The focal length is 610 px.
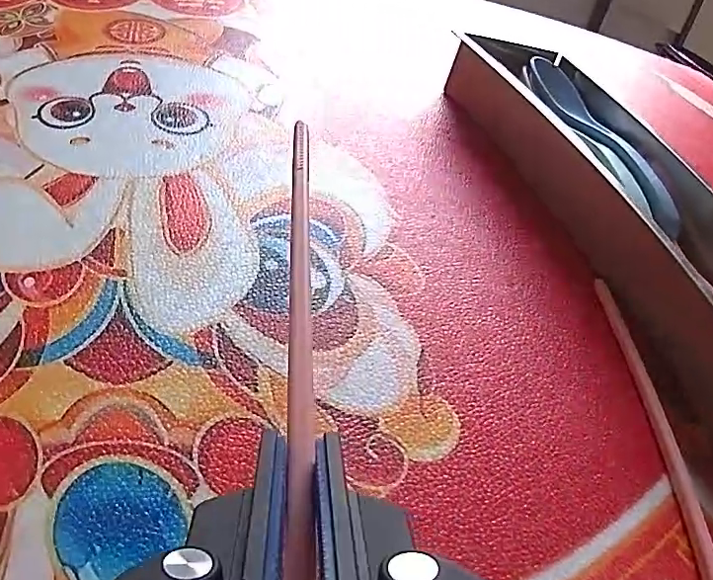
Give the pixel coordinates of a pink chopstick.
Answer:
(303,277)

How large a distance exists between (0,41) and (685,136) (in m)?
0.525

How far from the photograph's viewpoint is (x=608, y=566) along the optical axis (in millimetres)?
158

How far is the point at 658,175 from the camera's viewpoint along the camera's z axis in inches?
12.32

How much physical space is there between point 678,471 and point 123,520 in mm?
182

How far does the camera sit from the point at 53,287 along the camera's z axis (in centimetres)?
17.5

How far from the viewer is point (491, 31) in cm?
49.9

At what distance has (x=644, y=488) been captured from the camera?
0.182 meters

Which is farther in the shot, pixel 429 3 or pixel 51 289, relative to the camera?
pixel 429 3

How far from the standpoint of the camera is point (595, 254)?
261mm

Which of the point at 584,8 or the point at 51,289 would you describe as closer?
the point at 51,289

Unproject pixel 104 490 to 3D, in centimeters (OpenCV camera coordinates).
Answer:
(-6.1, 5.0, 13.5)

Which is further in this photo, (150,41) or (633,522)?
(150,41)

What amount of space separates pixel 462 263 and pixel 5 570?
0.630 ft

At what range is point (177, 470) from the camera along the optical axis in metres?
0.145

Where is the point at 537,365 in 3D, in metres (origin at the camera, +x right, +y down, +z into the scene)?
(0.065, 0.027, 0.211)

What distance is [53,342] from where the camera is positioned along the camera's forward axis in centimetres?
16.0

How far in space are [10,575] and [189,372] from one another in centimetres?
7.7
